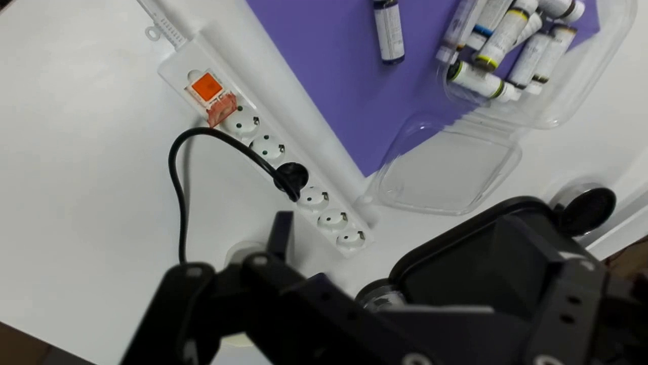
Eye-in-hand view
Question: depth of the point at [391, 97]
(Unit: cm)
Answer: 43.2 cm

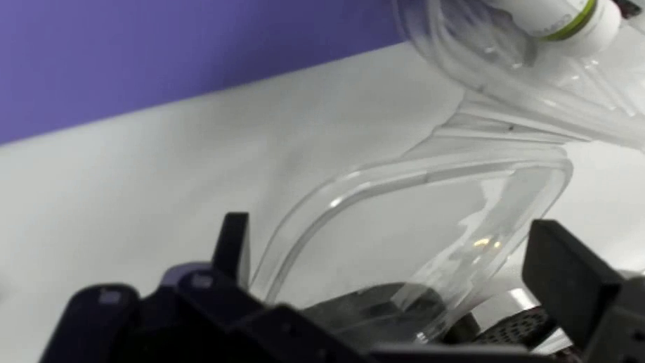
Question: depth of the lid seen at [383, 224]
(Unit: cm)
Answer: 27.7 cm

